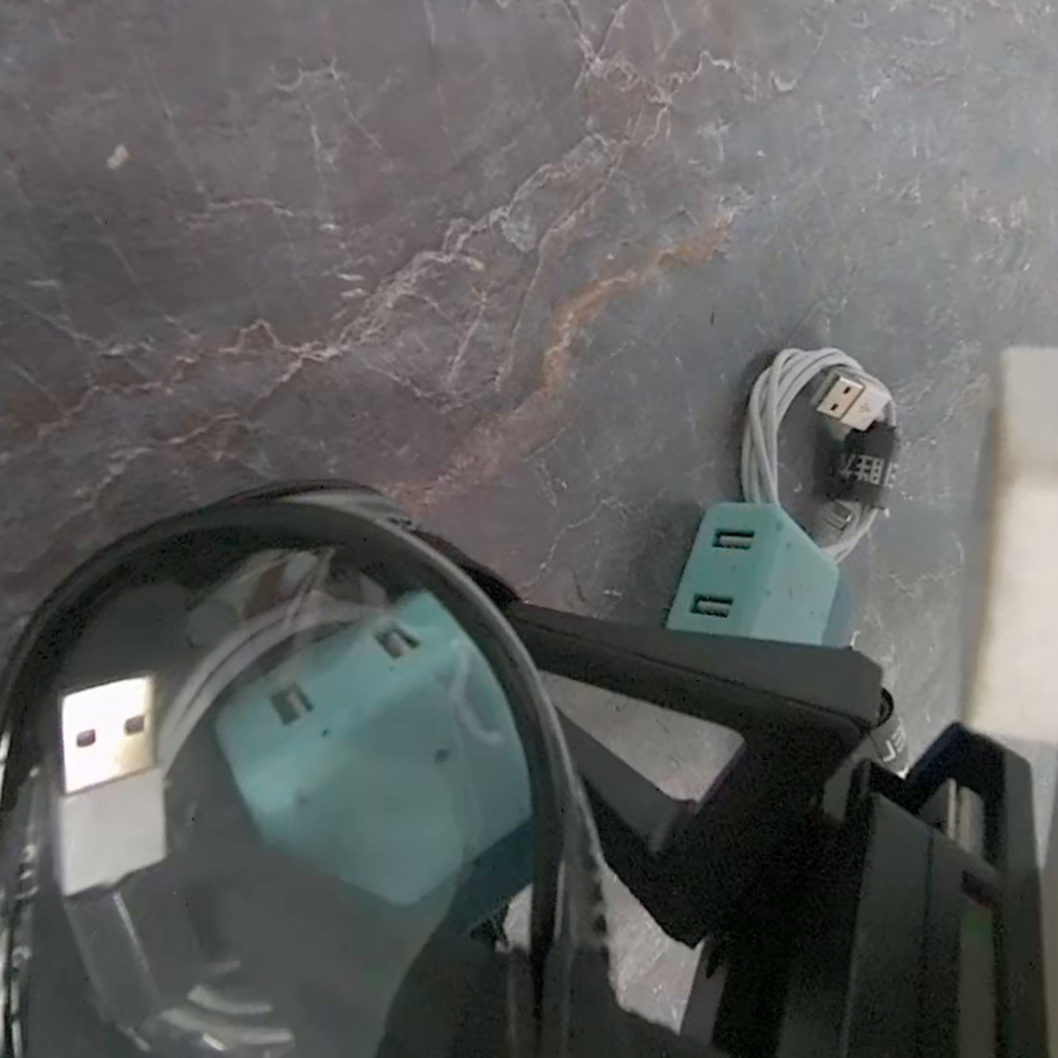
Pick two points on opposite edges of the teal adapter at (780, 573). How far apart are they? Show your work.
Actual size ≈ 4.2 cm
Opposite edges: (685, 563), (841, 580)
Size in pixels = √((841 - 685)² + (580 - 563)²) = 157 px
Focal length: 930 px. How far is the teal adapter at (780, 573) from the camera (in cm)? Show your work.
Depth = focal length · actual size / size in pixels = 930 · 4.2 / 157 = 24.9 cm
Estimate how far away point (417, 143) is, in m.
0.184
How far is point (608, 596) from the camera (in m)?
0.228
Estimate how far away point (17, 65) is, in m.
0.134
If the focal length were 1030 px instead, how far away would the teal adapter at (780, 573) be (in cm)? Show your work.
Depth = focal length · actual size / size in pixels = 1030 · 4.2 / 157 = 27.6 cm
